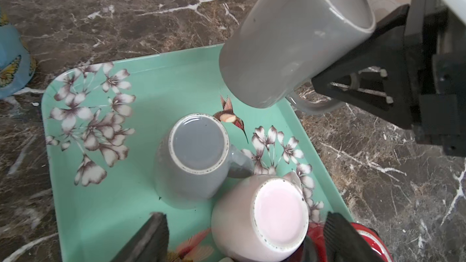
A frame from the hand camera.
left-right and up-down from the gripper's centerline to the tall grey mug at [293, 25]: right 3.1 cm; up 6.3 cm
the small grey mug at [197, 152] depth estimate: 18.8 cm
the small grey mug at [197, 152] left or right of hand: left
range to the pink mug at [268, 216] from gripper tips: 9.5 cm
